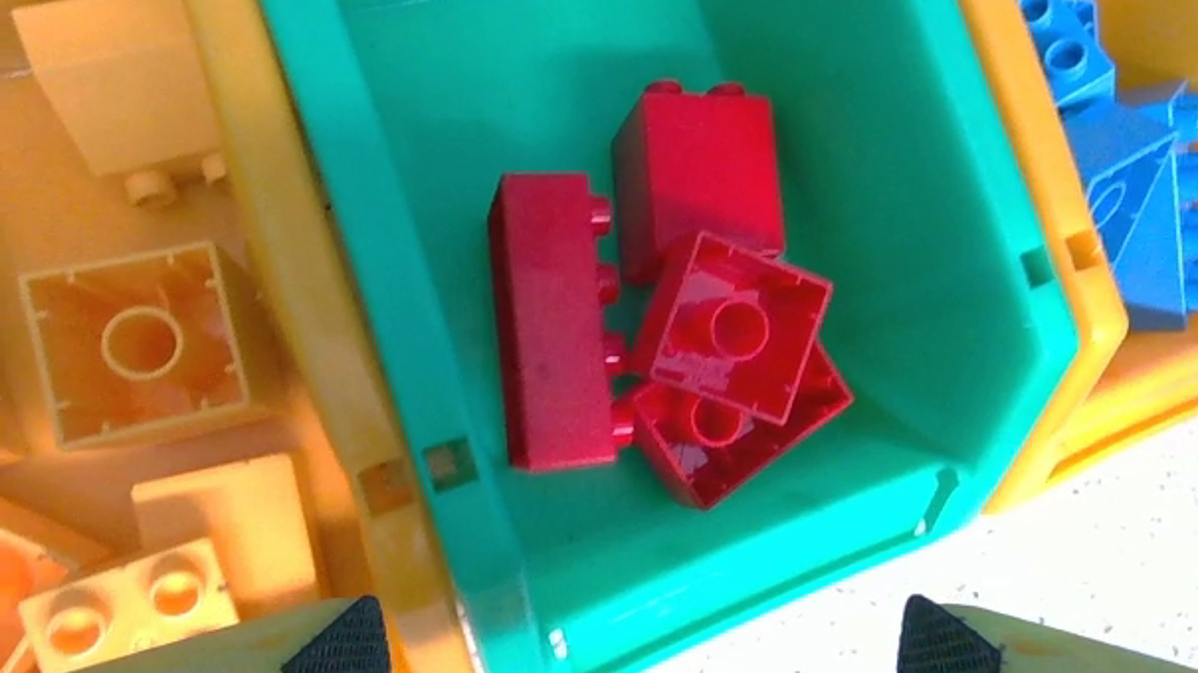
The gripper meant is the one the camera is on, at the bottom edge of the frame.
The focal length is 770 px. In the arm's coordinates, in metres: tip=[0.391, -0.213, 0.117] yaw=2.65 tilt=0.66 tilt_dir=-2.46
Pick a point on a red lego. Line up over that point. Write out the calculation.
Red lego: pixel (694, 157)
Where the gripper would land: (549, 565)
Gap right in the image ≈ 0.031 m
Gap up in the image ≈ 0.090 m
Image right, in the arm's axes = (cos(yaw), sin(yaw)) = (cos(2.65), sin(2.65)) = (-0.882, 0.472)
Image up, in the arm's axes = (-sin(yaw), cos(yaw)) = (-0.472, -0.882)
Move = gap right * image right + gap up * image up = 0.031 * (-0.882, 0.472) + 0.090 * (-0.472, -0.882) = (-0.070, -0.065) m
New position = tip + move = (0.391, -0.213) + (-0.070, -0.065) = (0.321, -0.278) m
Length of the move = sqrt((-0.070)^2 + (-0.065)^2) = 0.096 m
Lined up to begin with (within 0.02 m)? 0.096 >= 0.02, so no
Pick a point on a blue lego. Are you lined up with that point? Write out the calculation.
Blue lego: pixel (1119, 147)
Where the gripper would land: (549, 565)
Gap right in the image ≈ 0.124 m
Gap up in the image ≈ 0.092 m
Image right, in the arm's axes = (cos(yaw), sin(yaw)) = (cos(2.65), sin(2.65)) = (-0.882, 0.472)
Image up, in the arm's axes = (-sin(yaw), cos(yaw)) = (-0.472, -0.882)
Move = gap right * image right + gap up * image up = 0.124 * (-0.882, 0.472) + 0.092 * (-0.472, -0.882) = (-0.153, -0.023) m
New position = tip + move = (0.391, -0.213) + (-0.153, -0.023) = (0.238, -0.236) m
Length of the move = sqrt((-0.153)^2 + (-0.023)^2) = 0.155 m
Lined up (within 0.02 m)? 0.155 >= 0.02, so no
